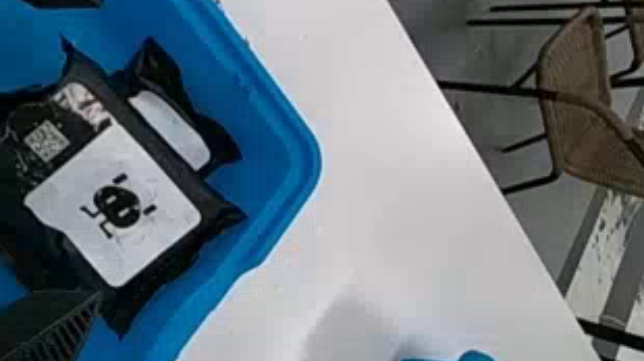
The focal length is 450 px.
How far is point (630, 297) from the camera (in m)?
2.591
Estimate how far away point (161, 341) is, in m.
0.215
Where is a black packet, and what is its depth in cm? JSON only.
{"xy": [25, 152], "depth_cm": 19.8}
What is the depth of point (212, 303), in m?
0.229
